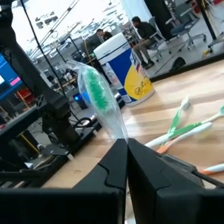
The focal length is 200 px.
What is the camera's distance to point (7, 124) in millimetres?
1011

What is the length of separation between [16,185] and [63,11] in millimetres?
5513

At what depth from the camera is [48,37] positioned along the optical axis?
5.275 m

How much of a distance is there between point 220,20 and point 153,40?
6.150ft

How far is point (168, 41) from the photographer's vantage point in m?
5.865

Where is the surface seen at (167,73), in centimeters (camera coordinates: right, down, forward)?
(19.4, -13.6, 71.0)

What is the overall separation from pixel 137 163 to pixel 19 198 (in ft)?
0.166

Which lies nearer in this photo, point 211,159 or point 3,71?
point 211,159

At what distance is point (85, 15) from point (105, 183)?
5.854 m

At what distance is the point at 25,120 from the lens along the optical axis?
3.339ft

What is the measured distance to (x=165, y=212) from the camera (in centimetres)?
5.2

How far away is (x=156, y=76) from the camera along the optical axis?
752 mm

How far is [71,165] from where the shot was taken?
0.529 metres

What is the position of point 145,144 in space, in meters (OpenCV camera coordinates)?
(0.064, 0.062, 0.382)

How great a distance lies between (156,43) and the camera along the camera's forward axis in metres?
5.663

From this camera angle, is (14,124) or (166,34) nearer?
(14,124)

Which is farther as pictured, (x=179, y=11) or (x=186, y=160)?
(x=179, y=11)

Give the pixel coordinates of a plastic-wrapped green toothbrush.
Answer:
(97, 96)
